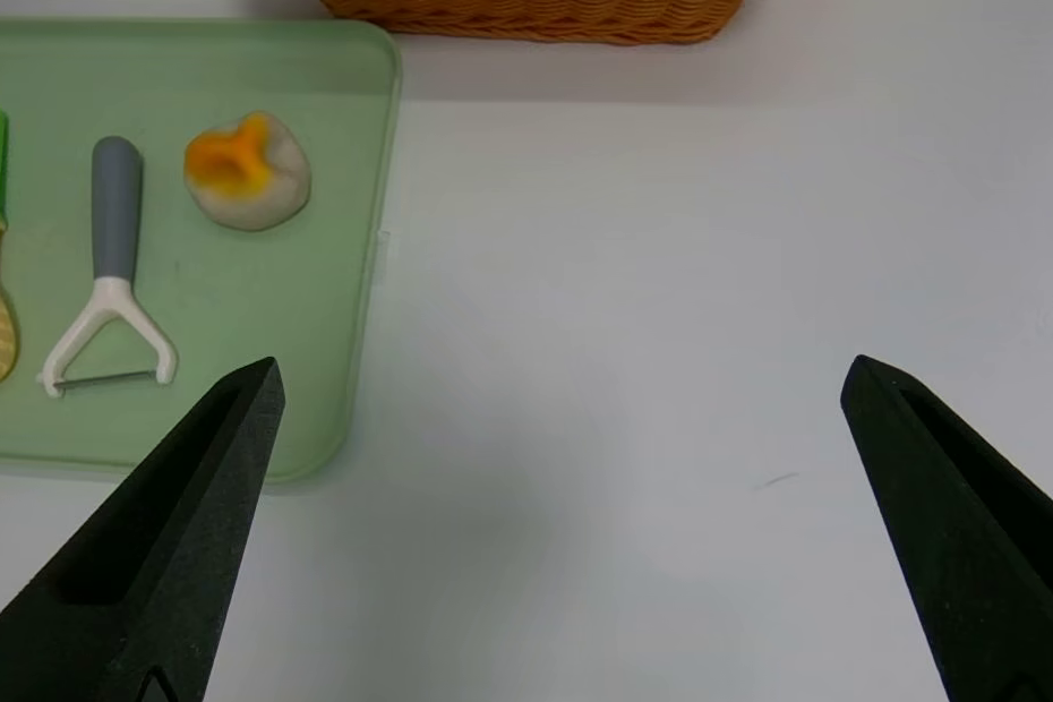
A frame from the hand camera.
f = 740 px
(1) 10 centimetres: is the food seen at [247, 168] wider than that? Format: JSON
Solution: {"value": false}
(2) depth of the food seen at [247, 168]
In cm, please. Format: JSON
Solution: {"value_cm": 35.2}
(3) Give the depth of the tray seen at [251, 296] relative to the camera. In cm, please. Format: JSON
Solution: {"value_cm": 37.7}
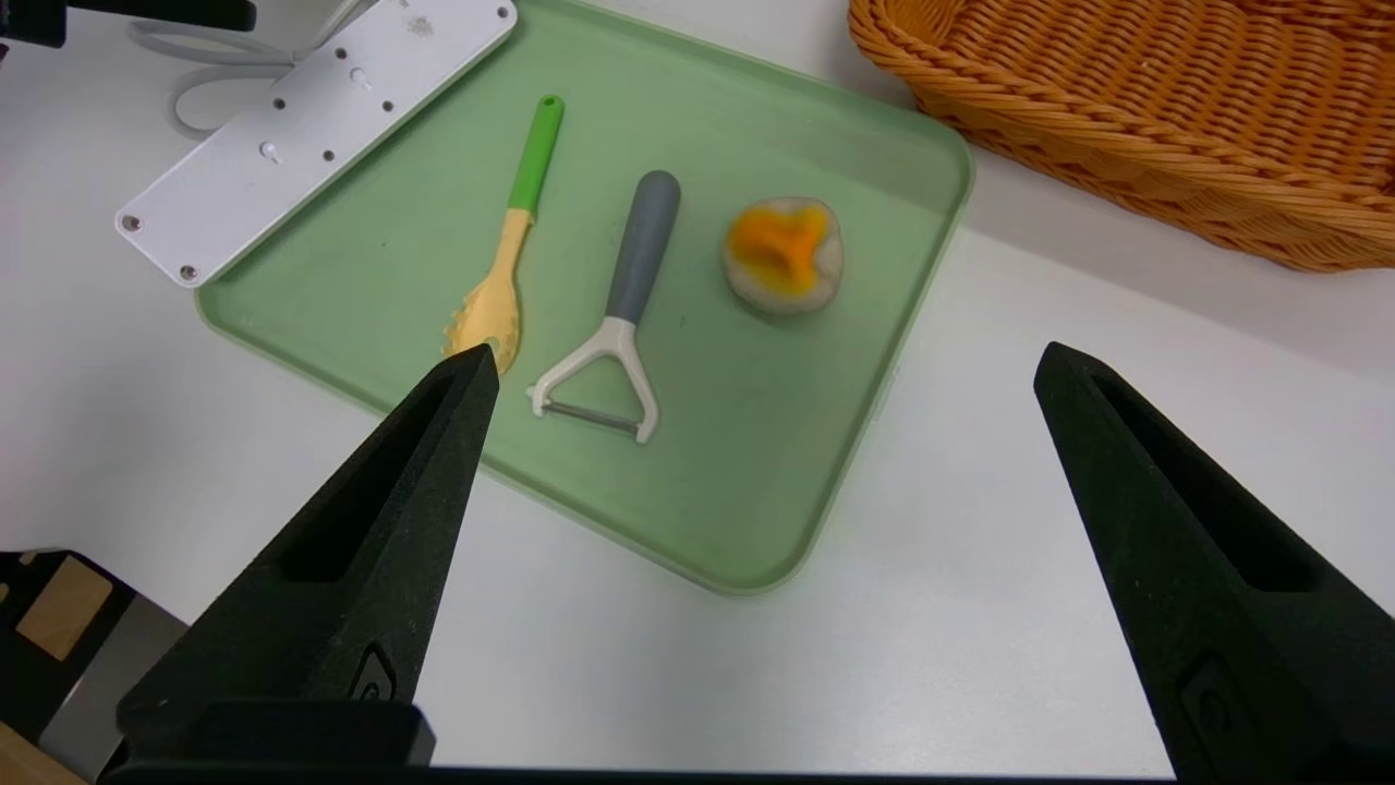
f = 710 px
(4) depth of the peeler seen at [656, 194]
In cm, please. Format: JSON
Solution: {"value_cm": 37.1}
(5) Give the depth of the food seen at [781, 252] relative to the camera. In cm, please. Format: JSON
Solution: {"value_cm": 33.0}
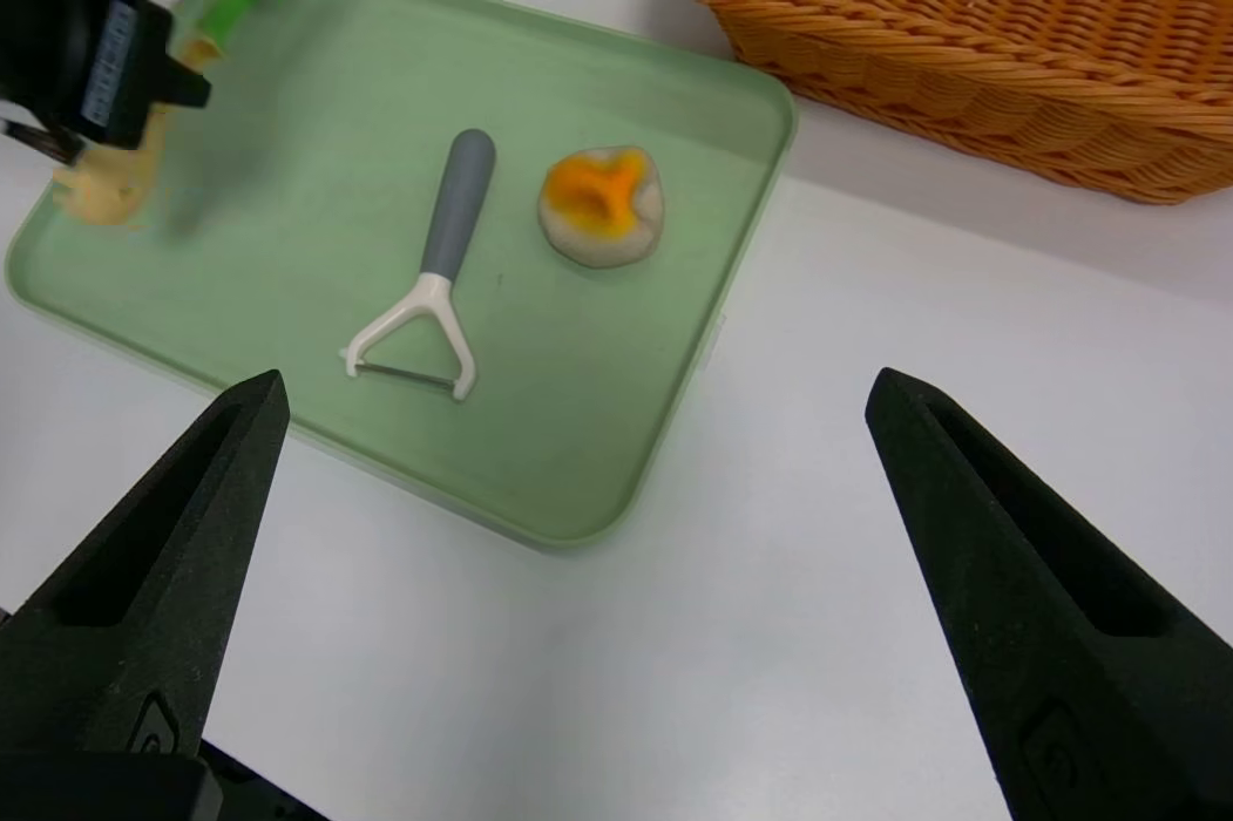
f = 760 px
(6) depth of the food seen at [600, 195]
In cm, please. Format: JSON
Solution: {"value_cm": 34.6}
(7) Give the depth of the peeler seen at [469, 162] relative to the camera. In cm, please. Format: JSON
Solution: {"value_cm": 38.9}
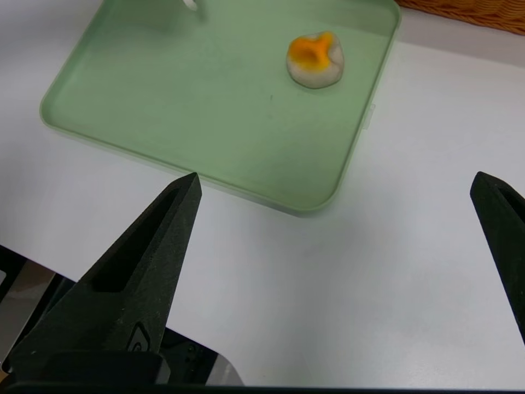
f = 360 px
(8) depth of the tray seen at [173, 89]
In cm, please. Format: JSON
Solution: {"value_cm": 41.6}
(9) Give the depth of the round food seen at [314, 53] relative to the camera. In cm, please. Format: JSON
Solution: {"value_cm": 35.0}
